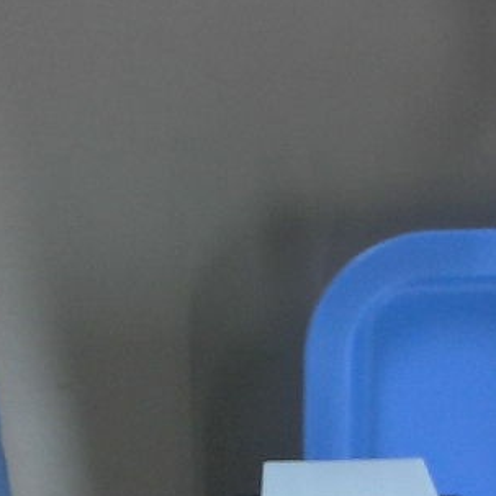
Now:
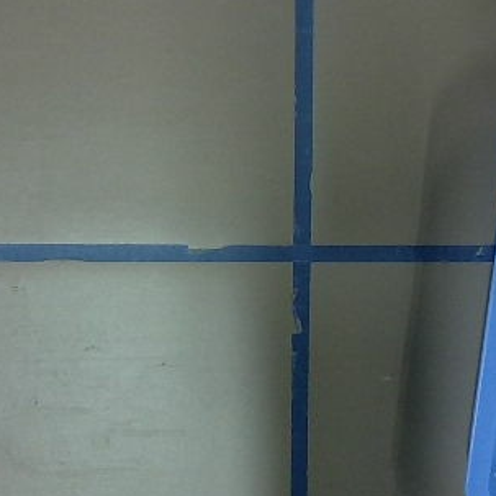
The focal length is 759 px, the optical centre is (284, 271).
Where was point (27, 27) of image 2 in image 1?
out of view
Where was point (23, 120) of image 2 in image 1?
out of view
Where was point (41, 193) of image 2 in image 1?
out of view
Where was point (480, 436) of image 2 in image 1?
out of view
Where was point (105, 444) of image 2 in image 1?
out of view
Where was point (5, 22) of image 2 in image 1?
out of view
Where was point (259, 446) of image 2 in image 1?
out of view
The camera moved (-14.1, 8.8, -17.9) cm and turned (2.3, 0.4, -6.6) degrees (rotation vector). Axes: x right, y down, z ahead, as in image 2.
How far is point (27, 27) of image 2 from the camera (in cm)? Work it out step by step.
In image 1: out of view, so can't triangulate
Depth by eye ≈ 40.2 cm
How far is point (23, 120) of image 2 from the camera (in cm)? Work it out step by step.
In image 1: out of view, so can't triangulate
Depth by eye ≈ 41.0 cm
